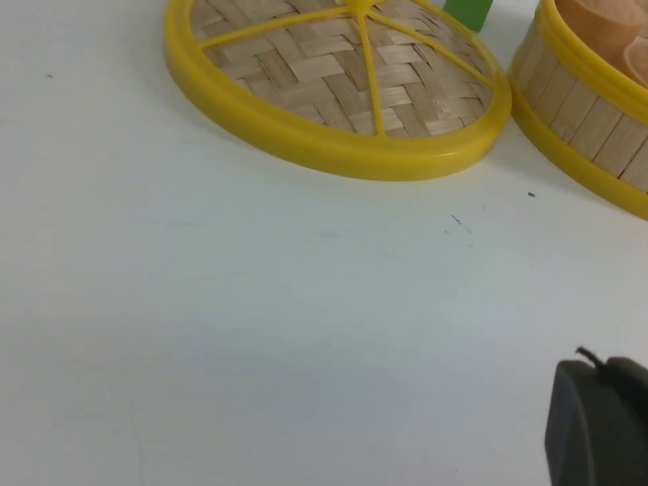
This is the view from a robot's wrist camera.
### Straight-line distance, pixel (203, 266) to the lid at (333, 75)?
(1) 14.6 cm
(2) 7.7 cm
(1) 14.6 cm

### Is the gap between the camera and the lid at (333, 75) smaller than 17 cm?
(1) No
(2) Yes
(1) No

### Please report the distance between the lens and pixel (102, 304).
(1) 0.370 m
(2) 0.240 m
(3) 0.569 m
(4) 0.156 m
(2) 0.240 m

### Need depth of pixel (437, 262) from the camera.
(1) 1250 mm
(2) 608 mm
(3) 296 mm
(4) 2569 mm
(3) 296 mm

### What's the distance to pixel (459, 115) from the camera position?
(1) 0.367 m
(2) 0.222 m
(1) 0.367 m

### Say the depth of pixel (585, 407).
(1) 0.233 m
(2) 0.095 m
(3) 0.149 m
(2) 0.095 m

